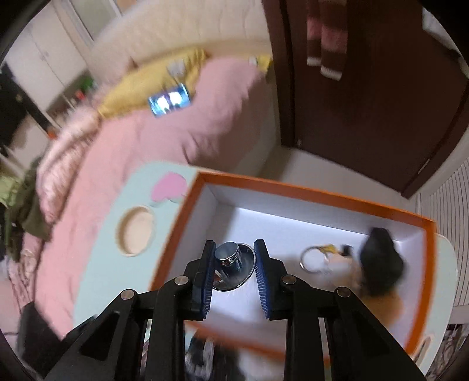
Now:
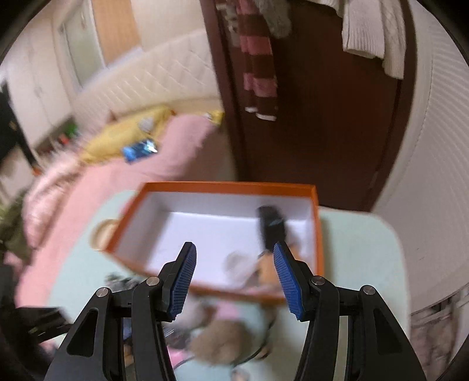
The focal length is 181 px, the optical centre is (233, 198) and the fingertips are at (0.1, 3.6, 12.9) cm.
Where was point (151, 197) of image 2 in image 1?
[207, 189]
